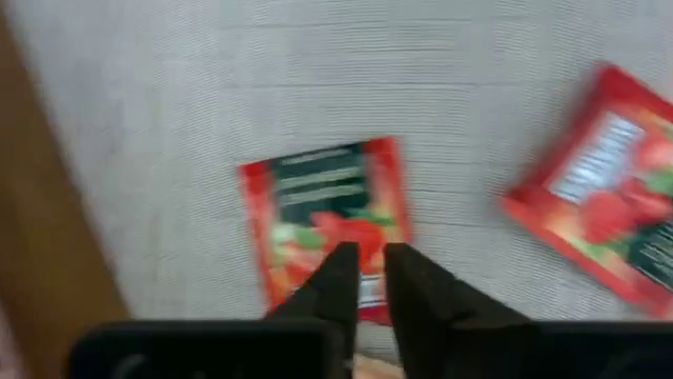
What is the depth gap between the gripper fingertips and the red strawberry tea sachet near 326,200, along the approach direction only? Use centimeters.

3.7 cm

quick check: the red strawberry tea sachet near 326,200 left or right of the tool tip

Left

